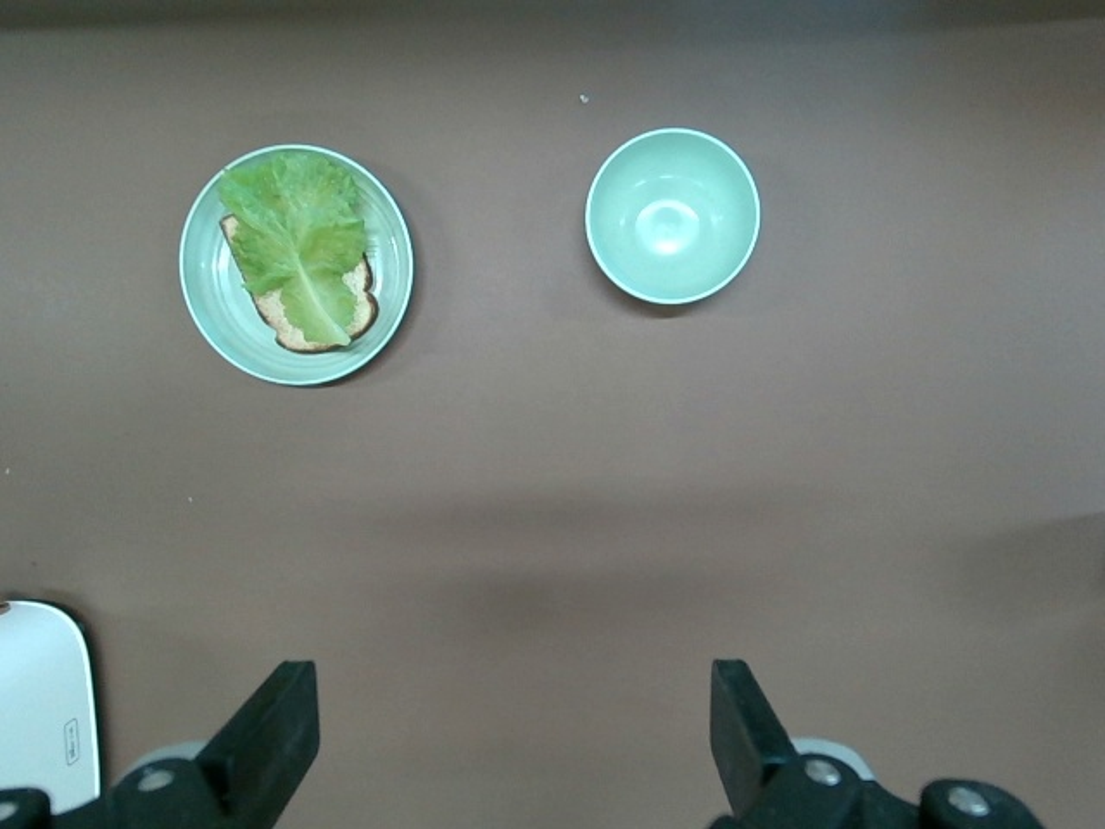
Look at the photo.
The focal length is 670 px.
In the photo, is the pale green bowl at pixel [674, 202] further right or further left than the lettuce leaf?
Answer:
Right
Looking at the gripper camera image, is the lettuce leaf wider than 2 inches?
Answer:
Yes
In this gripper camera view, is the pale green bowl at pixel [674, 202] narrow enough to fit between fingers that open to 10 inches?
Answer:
Yes
